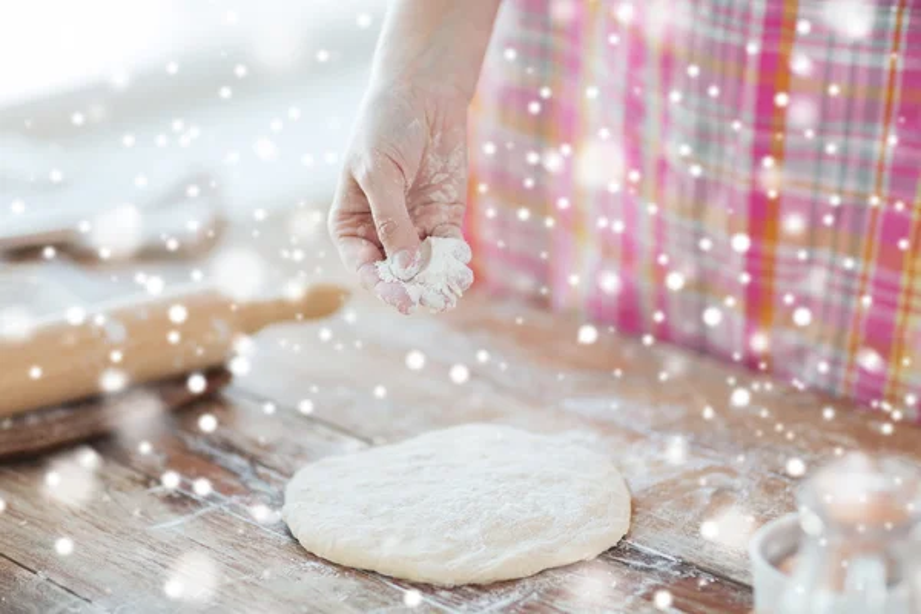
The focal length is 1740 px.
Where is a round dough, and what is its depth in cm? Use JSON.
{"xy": [461, 507], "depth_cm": 94.2}
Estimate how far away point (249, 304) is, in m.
1.104
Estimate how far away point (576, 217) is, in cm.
127.3
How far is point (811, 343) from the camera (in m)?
1.135
